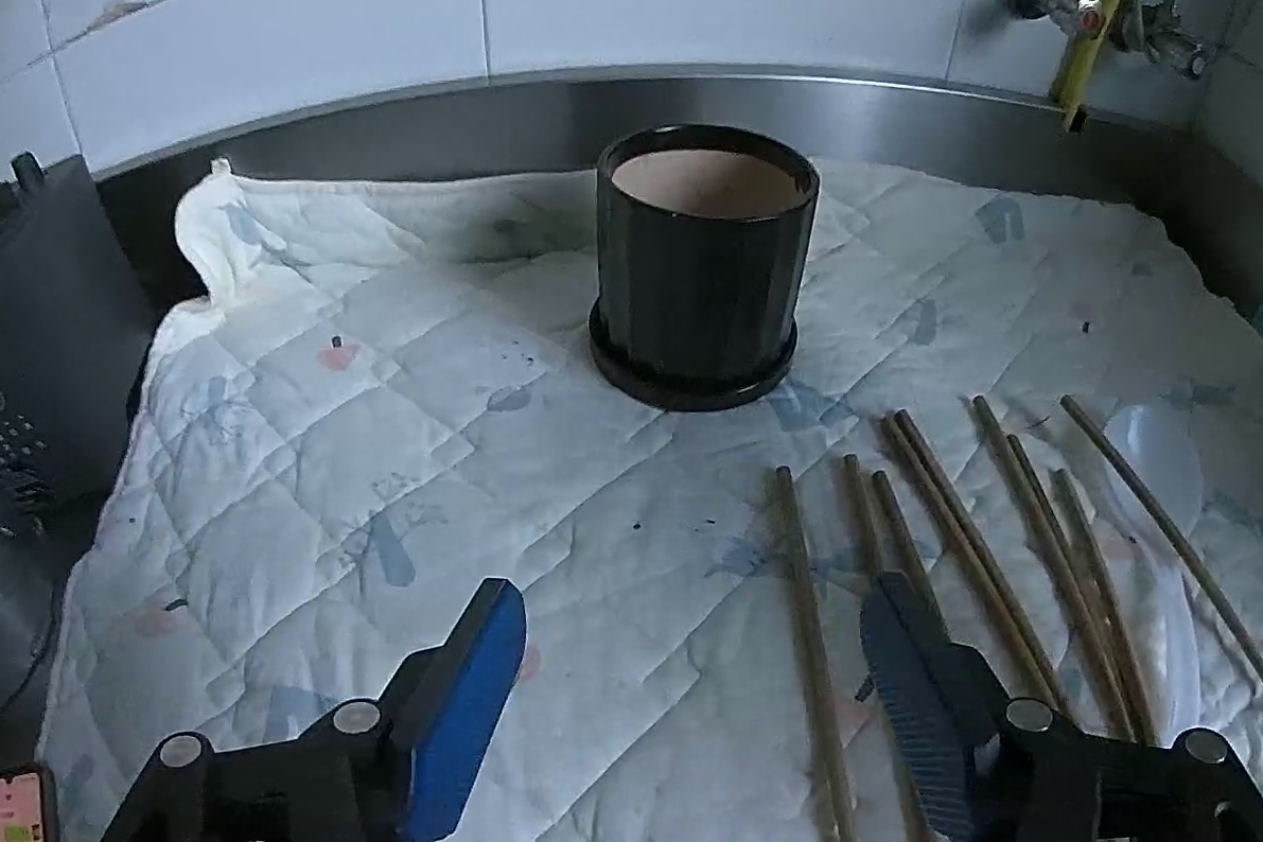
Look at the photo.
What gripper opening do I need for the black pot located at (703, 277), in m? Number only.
0.098
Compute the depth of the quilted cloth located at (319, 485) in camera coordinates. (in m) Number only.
0.280
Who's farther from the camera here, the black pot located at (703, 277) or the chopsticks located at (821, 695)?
black pot
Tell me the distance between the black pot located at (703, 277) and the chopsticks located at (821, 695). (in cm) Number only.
17.8
